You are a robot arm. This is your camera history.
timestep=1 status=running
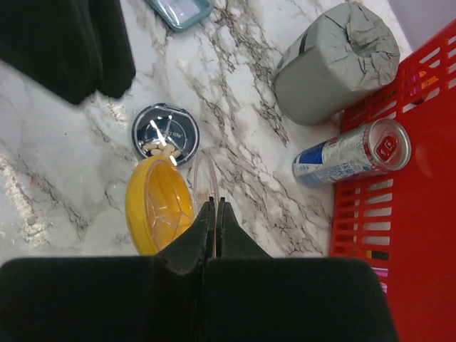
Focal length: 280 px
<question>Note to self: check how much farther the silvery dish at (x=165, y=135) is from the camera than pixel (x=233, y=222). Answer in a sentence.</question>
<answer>In this image, the silvery dish at (x=165, y=135) is behind pixel (x=233, y=222) by roughly 20.5 centimetres.</answer>
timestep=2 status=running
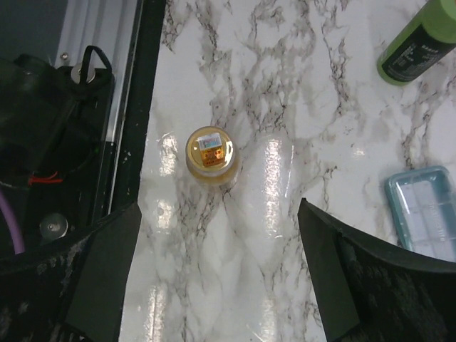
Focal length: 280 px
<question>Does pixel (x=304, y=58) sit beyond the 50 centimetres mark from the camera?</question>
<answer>nope</answer>
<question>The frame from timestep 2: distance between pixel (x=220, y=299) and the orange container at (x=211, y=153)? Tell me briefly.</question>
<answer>Straight-line distance, pixel (x=220, y=299) to the orange container at (x=211, y=153): 16.5 centimetres.</answer>
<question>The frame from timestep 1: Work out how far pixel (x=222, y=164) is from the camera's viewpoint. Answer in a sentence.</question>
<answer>As far as I can tell, pixel (x=222, y=164) is 34.8 centimetres from the camera.</answer>
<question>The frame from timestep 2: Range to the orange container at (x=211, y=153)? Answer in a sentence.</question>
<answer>The distance from the camera to the orange container at (x=211, y=153) is 22.3 centimetres.</answer>
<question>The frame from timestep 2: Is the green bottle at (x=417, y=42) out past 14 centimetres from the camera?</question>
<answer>yep</answer>
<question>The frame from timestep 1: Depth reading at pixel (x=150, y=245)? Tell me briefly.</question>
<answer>The range from the camera to pixel (x=150, y=245) is 13.9 centimetres.</answer>
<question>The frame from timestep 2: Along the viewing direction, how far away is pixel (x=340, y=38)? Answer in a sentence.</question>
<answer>The distance from the camera to pixel (x=340, y=38) comes out to 34.7 centimetres.</answer>
